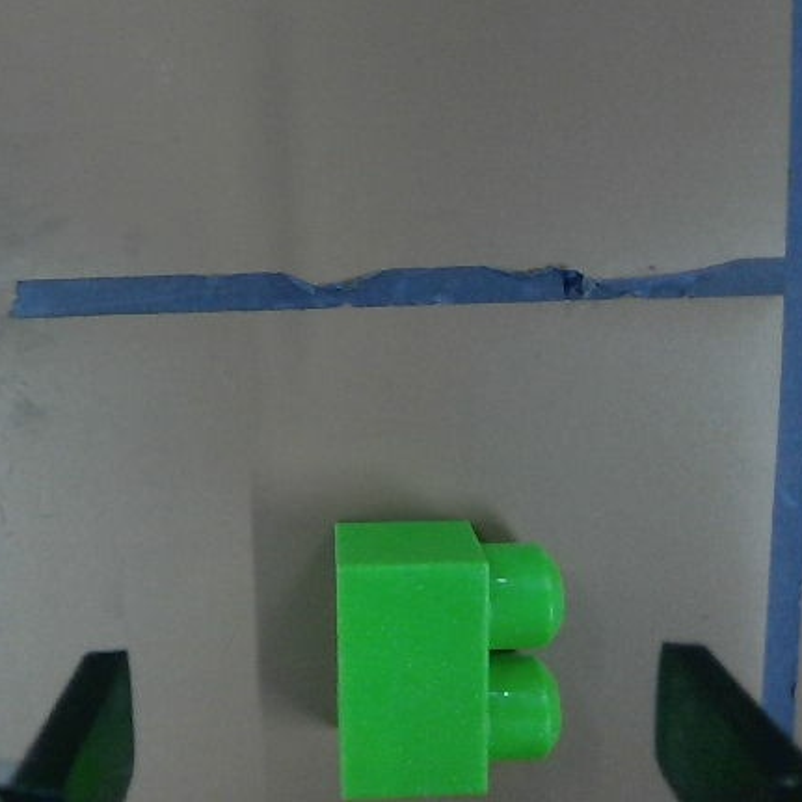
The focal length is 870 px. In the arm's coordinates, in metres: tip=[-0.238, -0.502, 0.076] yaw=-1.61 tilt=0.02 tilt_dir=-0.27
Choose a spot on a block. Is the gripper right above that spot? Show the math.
Block: pixel (443, 655)
Where the gripper would land: (373, 572)
Error right in the picture ≈ 0.017 m
Error up in the picture ≈ -0.021 m
Picture right, in the arm's axes = (cos(yaw), sin(yaw)) = (cos(-1.61), sin(-1.61)) = (-0.039, -0.999)
Picture up, in the arm's axes = (-sin(yaw), cos(yaw)) = (0.999, -0.039)
Move = error right × picture right + error up × picture up = 0.017 × (-0.039, -0.999) + (-0.021) × (0.999, -0.039) = (-0.022, -0.016) m
New position = tip + move = (-0.238, -0.502) + (-0.022, -0.016) = (-0.260, -0.518) m
Distance to move = √((-0.022)² + (-0.016)²) = 0.027 m
Lined up (within 0.02 m)? 0.027 ≥ 0.02, so no
